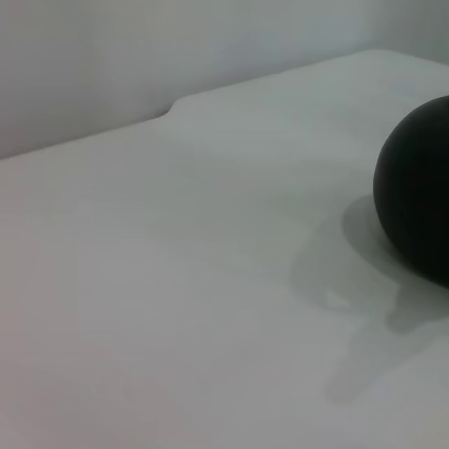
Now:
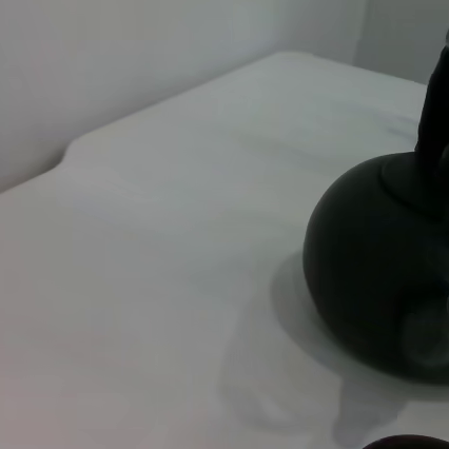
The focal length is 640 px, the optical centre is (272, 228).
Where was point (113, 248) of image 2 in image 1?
[205, 176]
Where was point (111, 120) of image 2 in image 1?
[211, 89]
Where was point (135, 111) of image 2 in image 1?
[233, 83]
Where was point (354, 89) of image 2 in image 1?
[441, 81]
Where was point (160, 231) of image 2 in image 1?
[248, 168]
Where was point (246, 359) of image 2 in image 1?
[315, 263]
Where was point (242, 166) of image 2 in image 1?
[326, 129]
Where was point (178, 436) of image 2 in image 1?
[251, 305]
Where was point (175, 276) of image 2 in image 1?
[258, 201]
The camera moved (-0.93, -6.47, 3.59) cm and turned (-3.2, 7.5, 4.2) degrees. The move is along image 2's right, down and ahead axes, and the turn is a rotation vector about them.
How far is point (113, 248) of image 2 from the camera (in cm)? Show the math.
In image 1: (205, 176)
Lens distortion: small
With the camera's turn undone = (205, 176) rotated by (3.2, -7.5, -4.2) degrees = (113, 147)
Disparity in y = 147 - 248 = -101 px
Pixels from centre = 147 - 228 = -81 px
Depth = (focal length * move down - pixels from centre * move ahead) / disparity = (640 * (-6.47) - (-81) * 3.59) / (-101) = (-4140.8 - (-290.79)) / (-101) = -3850.01 / (-101) = 38.1 cm
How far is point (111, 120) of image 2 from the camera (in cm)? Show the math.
In image 1: (211, 89)
Lens distortion: small
With the camera's turn undone = (211, 89) rotated by (3.2, -7.5, -4.2) degrees = (112, 56)
Disparity in y = 56 - 120 = -64 px
Pixels from centre = 56 - 228 = -172 px
Depth = (focal length * move down - pixels from centre * move ahead) / disparity = (640 * (-6.47) - (-172) * 3.59) / (-64) = (-4140.8 - (-617.48)) / (-64) = -3523.32 / (-64) = 55.1 cm
